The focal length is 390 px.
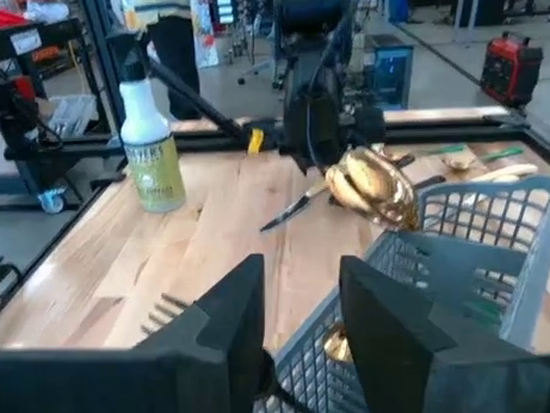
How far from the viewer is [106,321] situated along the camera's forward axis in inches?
15.63

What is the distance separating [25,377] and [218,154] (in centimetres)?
71.1

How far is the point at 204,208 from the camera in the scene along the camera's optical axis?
0.572 m

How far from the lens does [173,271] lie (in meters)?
0.456

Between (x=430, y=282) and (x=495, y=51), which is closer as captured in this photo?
(x=430, y=282)

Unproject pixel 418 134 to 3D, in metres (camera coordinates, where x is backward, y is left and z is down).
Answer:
(-0.713, -0.262, -0.133)

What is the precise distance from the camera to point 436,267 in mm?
277

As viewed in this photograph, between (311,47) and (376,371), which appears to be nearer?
(376,371)

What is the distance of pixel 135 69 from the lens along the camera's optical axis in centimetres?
48.0

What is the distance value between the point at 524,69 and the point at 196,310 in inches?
127.70

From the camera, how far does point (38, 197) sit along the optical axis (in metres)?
1.880

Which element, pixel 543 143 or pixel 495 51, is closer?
pixel 543 143

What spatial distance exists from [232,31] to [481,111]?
391.3 cm

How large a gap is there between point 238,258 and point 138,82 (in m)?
0.257

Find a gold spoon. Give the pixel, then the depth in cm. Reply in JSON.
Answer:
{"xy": [372, 189], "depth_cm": 28.3}

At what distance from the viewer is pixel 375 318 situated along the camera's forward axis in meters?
0.079

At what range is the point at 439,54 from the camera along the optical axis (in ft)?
13.041

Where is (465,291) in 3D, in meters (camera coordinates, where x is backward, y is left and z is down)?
(-0.274, -0.134, 0.060)
